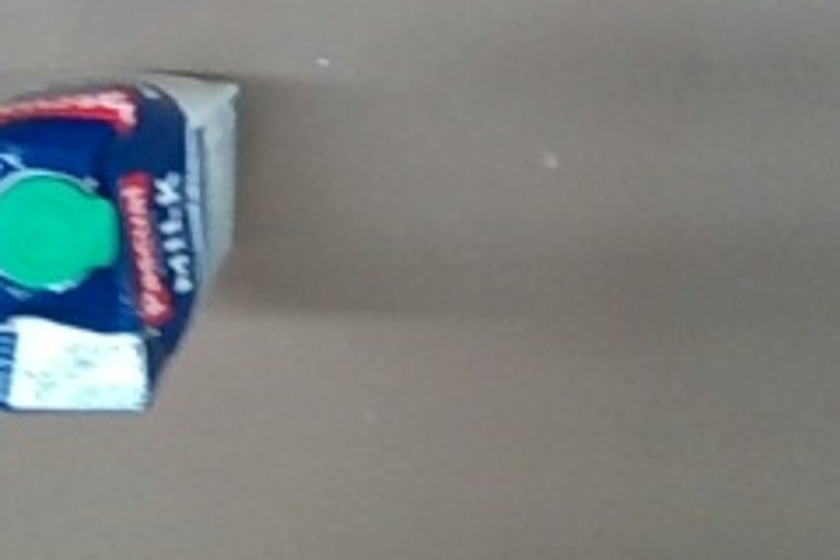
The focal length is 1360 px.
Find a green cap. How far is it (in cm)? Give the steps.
Position in the image: (50, 229)
Edges: (49, 173), (49, 288)
Span in the image = 288 - 173 = 115 px
Actual span ≈ 3.2 cm
Distance = focal length × actual span / span in the image = 1360 × 3.2 / 115 = 37.8 cm
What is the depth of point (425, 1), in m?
0.559
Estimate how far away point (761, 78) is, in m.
0.565
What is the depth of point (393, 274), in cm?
57.8
